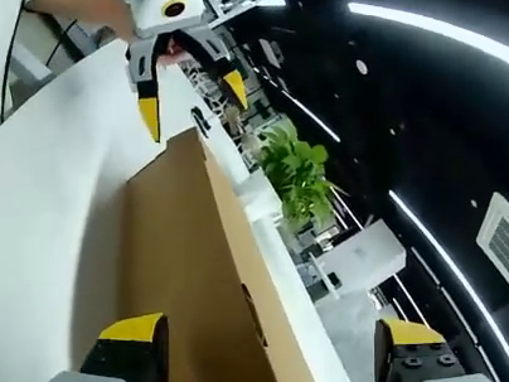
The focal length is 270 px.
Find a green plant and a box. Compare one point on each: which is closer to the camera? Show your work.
Green plant: at (294, 168), depth ≈ 79.9 cm
Box: at (193, 265), depth ≈ 17.4 cm
Comparison: 17.4 < 79.9
Closer: box
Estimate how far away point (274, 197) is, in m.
0.840
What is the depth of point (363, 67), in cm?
309.8
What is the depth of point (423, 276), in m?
4.767
